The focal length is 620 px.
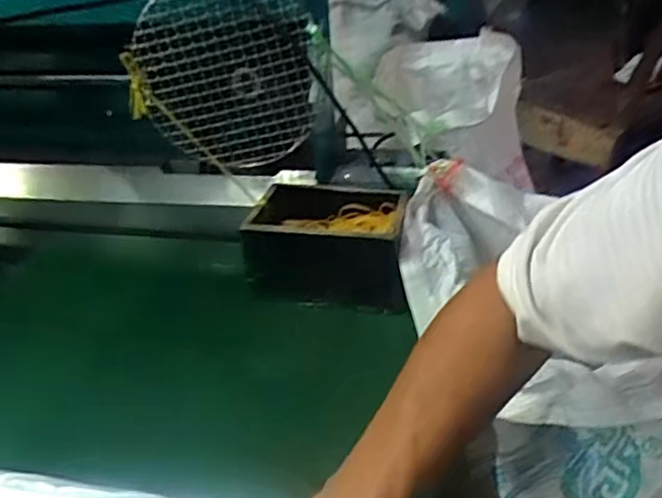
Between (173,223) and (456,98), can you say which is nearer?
(173,223)

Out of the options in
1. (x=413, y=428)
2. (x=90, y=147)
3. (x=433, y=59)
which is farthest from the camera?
(x=433, y=59)

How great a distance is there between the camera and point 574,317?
13.89 inches

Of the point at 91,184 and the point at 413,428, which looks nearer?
the point at 413,428

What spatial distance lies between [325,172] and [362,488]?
46.5cm

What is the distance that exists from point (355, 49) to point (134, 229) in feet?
2.46

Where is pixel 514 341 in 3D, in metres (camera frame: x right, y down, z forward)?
(0.118, 0.060, 0.400)

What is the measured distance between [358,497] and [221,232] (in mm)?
535

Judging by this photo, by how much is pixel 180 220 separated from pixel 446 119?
0.37m

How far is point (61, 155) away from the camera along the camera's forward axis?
2.597 ft

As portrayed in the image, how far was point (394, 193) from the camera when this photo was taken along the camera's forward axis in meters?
0.72

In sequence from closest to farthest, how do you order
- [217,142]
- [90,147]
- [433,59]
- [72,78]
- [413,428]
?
[413,428] → [72,78] → [217,142] → [90,147] → [433,59]

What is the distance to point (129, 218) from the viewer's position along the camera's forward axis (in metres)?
0.83

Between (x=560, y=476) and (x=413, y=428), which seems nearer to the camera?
(x=413, y=428)

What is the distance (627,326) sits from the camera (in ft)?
1.03

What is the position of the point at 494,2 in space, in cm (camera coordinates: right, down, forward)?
(56.7, -85.5, 216.2)

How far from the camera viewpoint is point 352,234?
0.67 m

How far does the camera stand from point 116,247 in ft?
2.88

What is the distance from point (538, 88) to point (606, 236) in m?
1.49

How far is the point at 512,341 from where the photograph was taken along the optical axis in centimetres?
40.0

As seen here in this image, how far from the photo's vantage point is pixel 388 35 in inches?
57.75

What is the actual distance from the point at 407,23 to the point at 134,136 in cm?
93.8

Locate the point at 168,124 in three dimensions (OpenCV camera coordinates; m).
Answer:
(-0.178, -0.136, 0.682)
